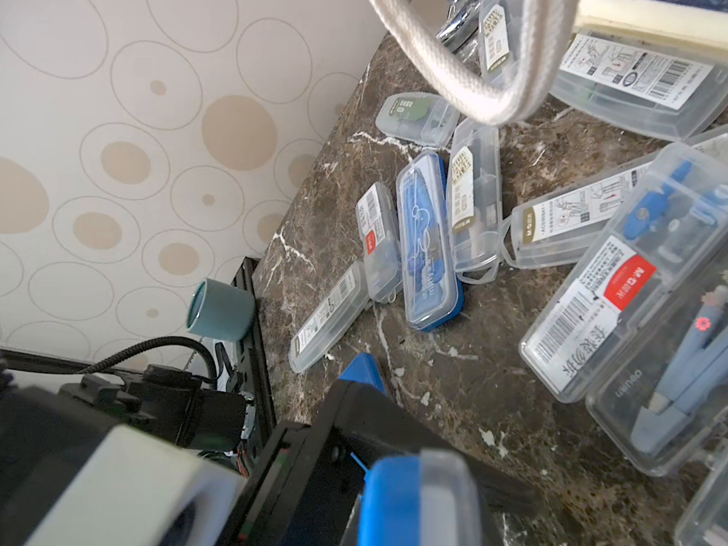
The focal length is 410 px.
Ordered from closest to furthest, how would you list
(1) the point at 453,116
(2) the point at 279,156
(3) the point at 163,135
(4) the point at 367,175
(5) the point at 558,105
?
(5) the point at 558,105 < (1) the point at 453,116 < (4) the point at 367,175 < (3) the point at 163,135 < (2) the point at 279,156

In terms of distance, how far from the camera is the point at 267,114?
0.646m

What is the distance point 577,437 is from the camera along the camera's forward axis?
0.651ft

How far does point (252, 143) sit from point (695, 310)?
62.4 centimetres

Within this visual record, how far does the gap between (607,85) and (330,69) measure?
48.6 centimetres

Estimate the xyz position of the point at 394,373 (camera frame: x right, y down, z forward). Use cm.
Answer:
(2.7, 7.8, 33.5)

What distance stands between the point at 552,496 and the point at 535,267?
121 mm

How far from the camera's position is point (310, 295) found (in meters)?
0.506

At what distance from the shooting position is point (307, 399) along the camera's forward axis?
437 mm

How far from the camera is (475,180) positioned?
0.978 feet

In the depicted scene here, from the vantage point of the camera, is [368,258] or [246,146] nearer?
[368,258]

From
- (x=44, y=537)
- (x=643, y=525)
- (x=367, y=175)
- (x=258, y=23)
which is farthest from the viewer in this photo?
(x=258, y=23)

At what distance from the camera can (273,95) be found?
636mm

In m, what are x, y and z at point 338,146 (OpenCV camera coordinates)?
(-0.031, -0.165, 0.584)

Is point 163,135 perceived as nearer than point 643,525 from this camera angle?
No

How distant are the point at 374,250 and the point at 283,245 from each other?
0.279 meters

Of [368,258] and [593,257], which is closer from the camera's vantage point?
[593,257]

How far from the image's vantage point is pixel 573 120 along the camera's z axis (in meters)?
0.265

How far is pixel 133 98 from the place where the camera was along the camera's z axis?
1.950ft

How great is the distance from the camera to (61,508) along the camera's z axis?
0.081 m

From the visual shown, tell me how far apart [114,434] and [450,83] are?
0.540 ft

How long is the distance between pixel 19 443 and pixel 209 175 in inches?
24.73

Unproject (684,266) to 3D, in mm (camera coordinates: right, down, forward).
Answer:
(139, -3, 158)
